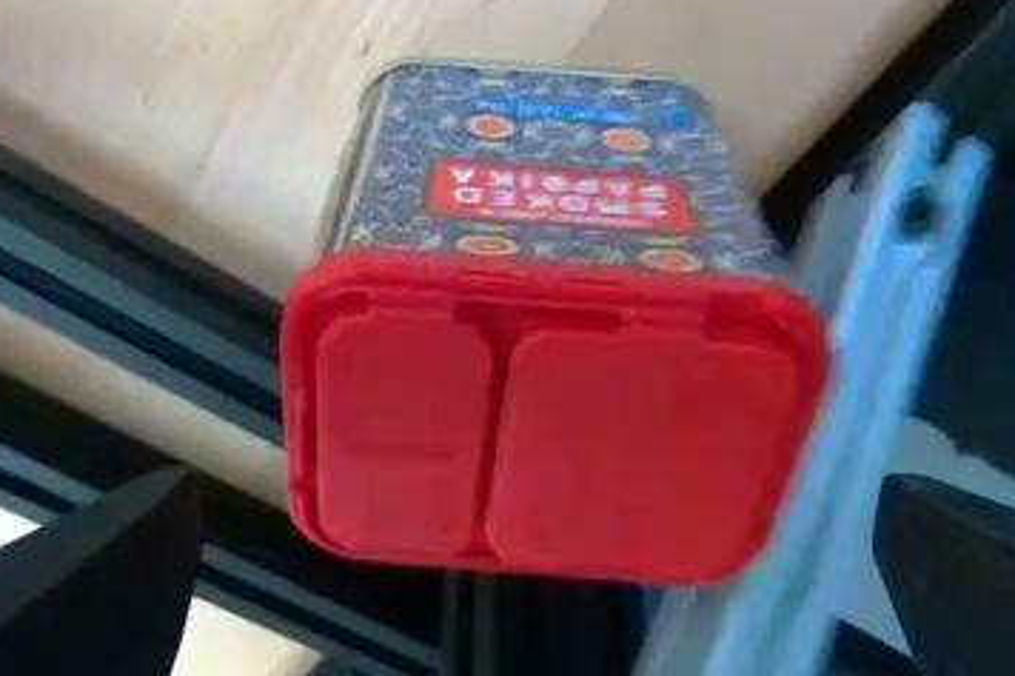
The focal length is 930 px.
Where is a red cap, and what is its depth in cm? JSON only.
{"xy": [548, 415], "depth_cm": 11.6}
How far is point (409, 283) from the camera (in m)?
0.108
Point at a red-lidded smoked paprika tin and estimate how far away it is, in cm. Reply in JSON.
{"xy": [554, 346], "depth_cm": 11.0}
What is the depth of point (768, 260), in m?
0.118
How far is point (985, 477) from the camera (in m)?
0.227
